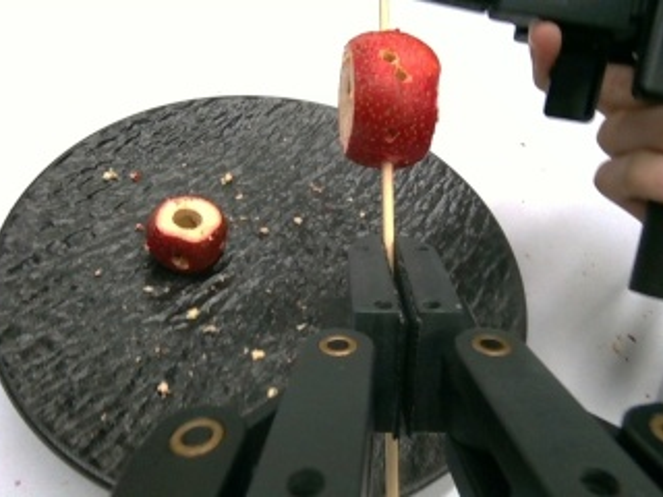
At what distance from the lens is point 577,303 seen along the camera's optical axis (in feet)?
0.735

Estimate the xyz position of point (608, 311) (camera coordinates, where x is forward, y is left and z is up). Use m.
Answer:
(0.224, -0.141, -0.032)

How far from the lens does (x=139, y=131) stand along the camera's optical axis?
0.217 meters

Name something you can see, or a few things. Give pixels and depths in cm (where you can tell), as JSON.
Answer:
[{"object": "cored red fruit", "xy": [386, 98], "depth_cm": 8.1}, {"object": "thin wooden skewer", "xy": [386, 208]}]

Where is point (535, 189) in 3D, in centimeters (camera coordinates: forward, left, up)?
(28.0, -12.9, 3.7)

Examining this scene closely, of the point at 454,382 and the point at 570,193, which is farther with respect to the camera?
the point at 570,193

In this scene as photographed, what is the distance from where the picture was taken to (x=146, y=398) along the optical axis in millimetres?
142

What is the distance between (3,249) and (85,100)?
0.428 ft

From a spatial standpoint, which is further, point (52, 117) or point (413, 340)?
point (52, 117)

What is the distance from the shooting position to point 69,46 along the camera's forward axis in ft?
0.941

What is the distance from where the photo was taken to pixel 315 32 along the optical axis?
0.365 meters

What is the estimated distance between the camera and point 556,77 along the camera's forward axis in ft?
0.558

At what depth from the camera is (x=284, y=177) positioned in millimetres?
229

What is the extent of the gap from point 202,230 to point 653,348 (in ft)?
0.714

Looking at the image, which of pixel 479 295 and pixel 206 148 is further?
pixel 206 148

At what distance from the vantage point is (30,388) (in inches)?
5.21

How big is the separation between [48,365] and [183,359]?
0.130 ft

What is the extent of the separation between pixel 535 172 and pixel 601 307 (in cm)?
10.5
